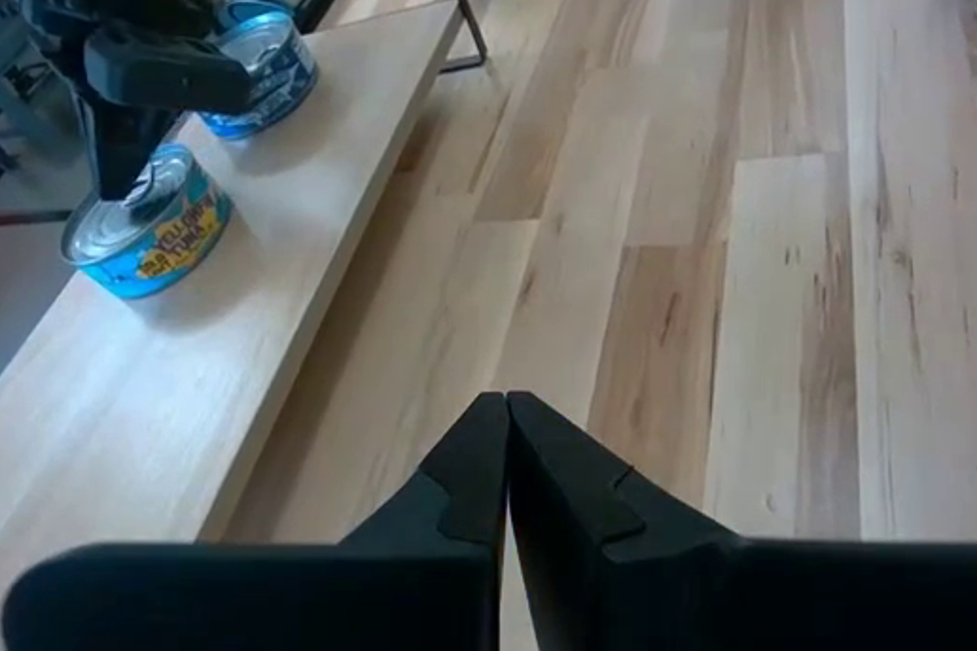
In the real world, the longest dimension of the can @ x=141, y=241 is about 3 in.
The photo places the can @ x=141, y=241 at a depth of 12 in.
